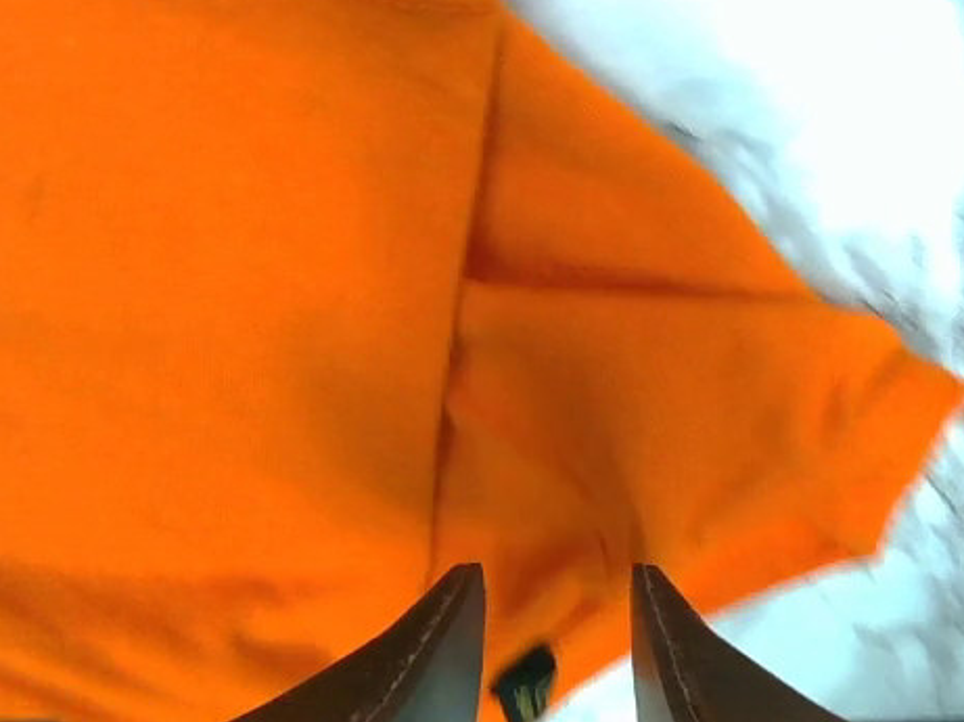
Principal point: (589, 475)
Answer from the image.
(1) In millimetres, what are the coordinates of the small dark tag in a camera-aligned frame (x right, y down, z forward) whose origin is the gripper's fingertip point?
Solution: (-8, 27, 32)
